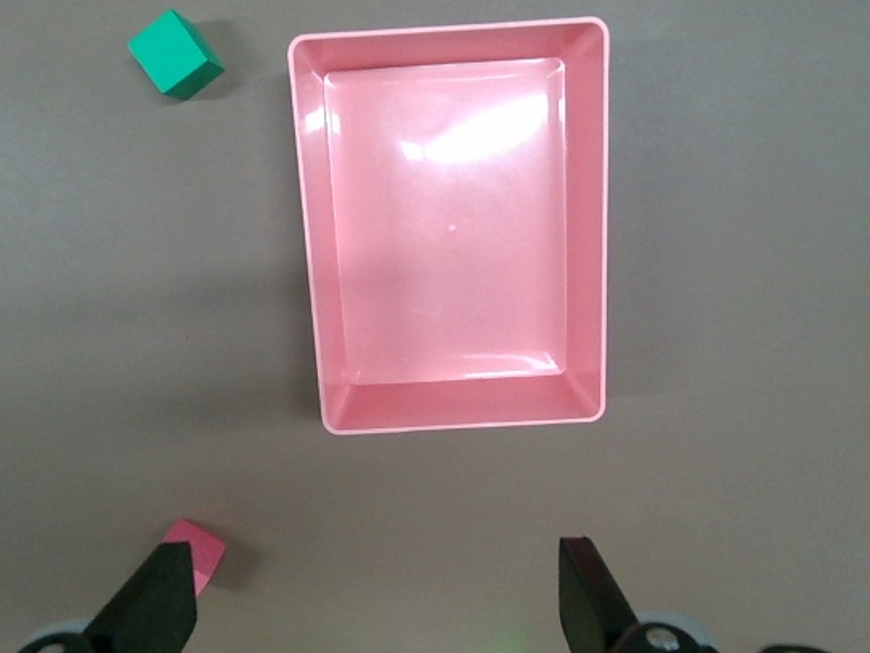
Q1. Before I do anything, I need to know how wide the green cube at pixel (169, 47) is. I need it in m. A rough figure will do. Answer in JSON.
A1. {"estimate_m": 0.06}

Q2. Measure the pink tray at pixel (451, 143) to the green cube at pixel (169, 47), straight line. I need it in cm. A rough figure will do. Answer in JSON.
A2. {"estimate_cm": 25}

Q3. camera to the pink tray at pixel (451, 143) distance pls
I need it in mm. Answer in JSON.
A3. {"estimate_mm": 574}

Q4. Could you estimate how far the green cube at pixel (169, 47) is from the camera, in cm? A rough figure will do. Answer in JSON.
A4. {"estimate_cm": 51}

